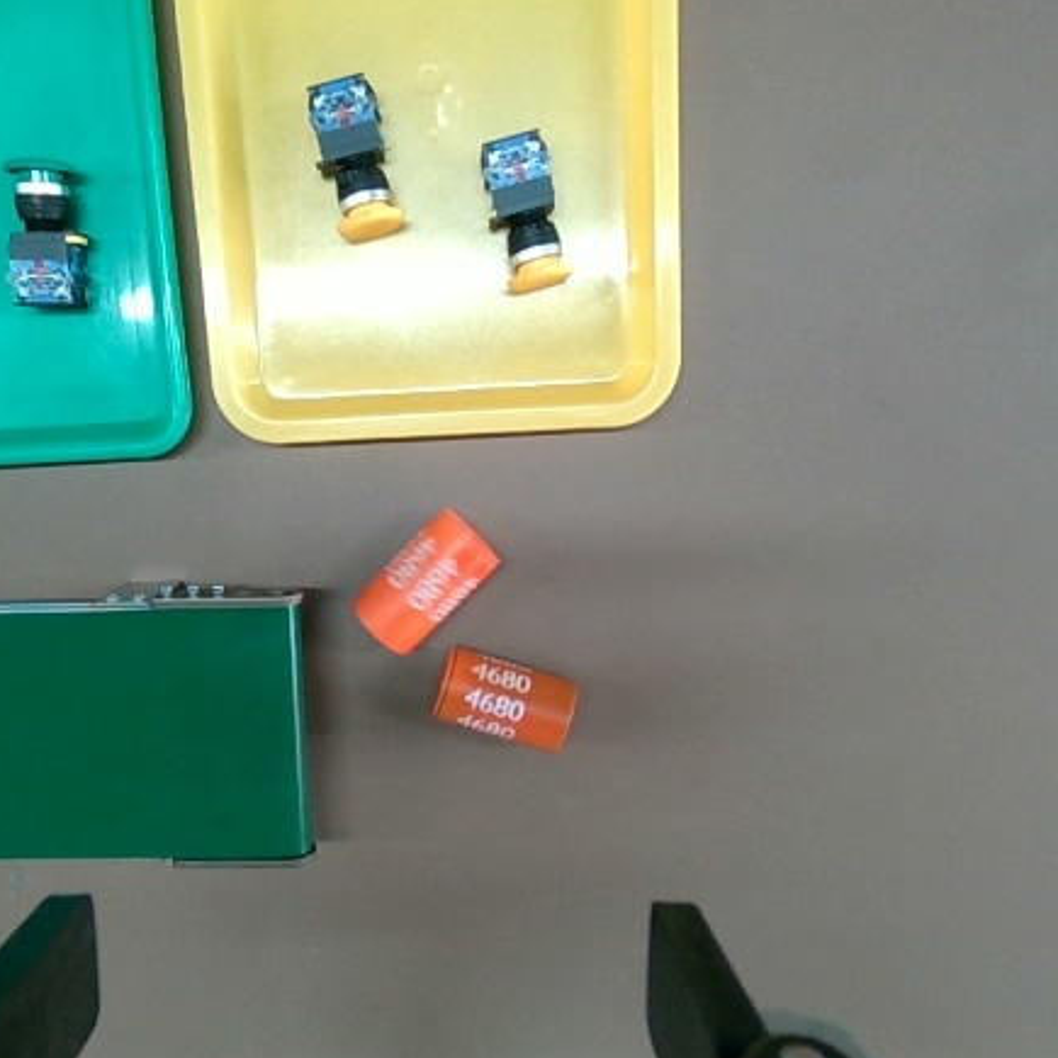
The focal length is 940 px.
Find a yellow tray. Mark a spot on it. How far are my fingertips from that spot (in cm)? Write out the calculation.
Where the fingertips would meet: at (381, 925), depth ~ 16.4 cm
Yellow tray: at (392, 336), depth ~ 55.2 cm
Ahead = object depth - fingertip depth = 55.2 - 16.4 = 38.8 cm
Right of the fingertips ~ -1.9 cm
Down from the fingertips ~ -20.4 cm
Straight-line distance = sqrt(ahead**2 + right**2 + down**2) = sqrt(38.8**2 + (-1.9)**2 + (-20.4)**2) = 43.9 cm
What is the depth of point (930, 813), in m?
0.60
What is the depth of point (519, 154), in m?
0.50
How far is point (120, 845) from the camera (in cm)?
54.2
